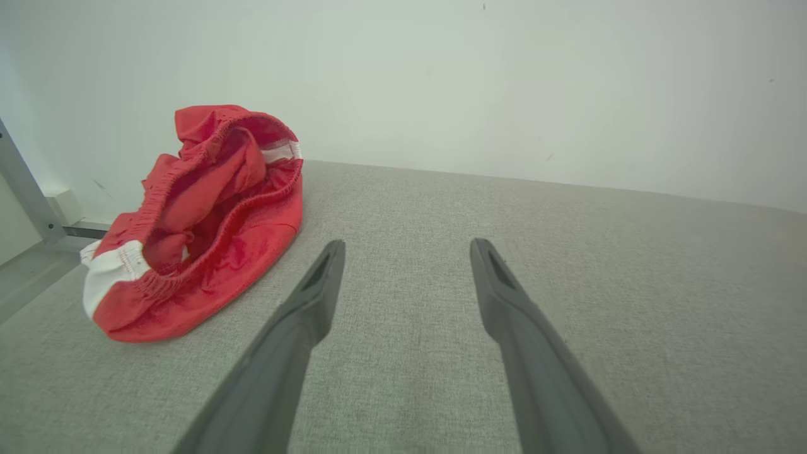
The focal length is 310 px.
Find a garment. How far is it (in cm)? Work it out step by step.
Pixel: (202, 221)
Endpoints: (122, 341), (274, 117)
Span in pixels = √((274 - 122)² + (341 - 117)²) = 271 px
Actual span ≈ 20.4 cm
Depth = focal length × actual span / span in pixels = 310 × 20.4 / 271 = 23.3 cm
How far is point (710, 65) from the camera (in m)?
0.518
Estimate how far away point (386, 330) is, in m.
0.215
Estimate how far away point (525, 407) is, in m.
0.068
